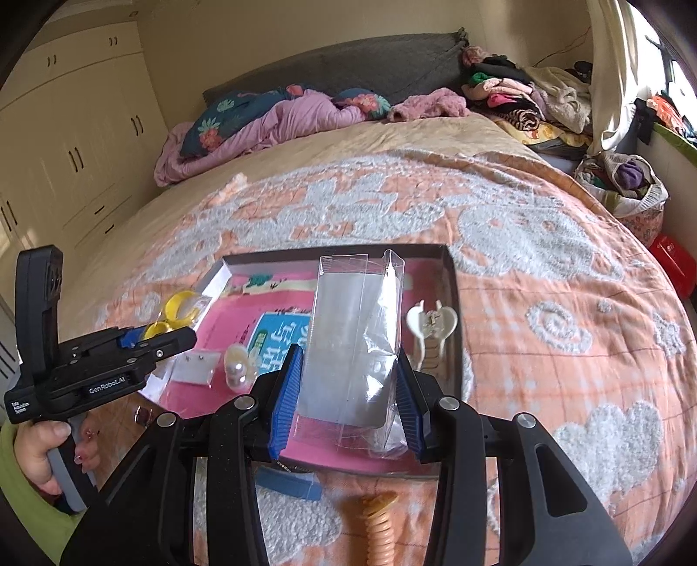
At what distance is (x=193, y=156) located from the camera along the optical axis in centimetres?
123.8

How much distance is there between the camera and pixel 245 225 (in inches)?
19.52

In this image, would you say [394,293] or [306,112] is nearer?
[394,293]

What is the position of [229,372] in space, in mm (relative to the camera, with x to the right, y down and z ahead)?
(-98, 73, 203)

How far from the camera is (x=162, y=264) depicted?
0.479 metres

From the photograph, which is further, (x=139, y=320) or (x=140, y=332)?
(x=139, y=320)

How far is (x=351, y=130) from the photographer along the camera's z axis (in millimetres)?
1107

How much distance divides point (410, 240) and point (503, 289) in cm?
14.4

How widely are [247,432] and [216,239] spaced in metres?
0.492

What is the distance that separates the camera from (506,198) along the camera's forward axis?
1.290ft

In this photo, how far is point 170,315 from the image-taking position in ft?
0.635

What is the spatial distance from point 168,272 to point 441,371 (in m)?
0.489

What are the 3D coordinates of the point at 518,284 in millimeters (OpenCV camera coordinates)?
(187, -2, 247)

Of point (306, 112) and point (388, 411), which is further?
point (306, 112)

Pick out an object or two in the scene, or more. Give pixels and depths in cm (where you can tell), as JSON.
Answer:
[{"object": "stud card", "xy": [196, 366], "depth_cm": 24.3}, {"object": "clear plastic box", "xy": [355, 340]}]

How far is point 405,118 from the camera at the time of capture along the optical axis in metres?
1.077

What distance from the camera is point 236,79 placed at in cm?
159.3

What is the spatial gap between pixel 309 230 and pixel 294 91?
156.0 centimetres
